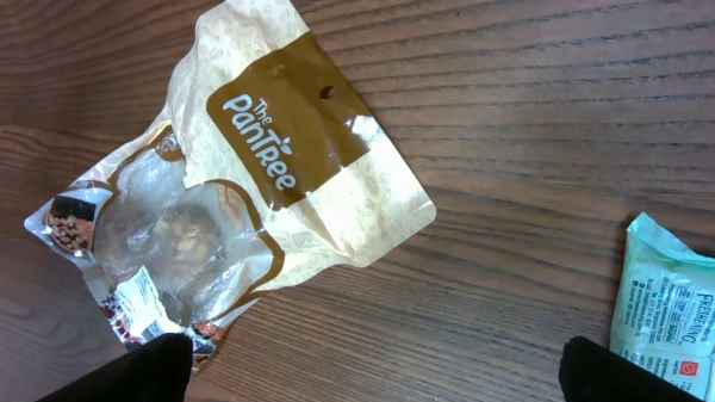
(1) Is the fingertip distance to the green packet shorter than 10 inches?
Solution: yes
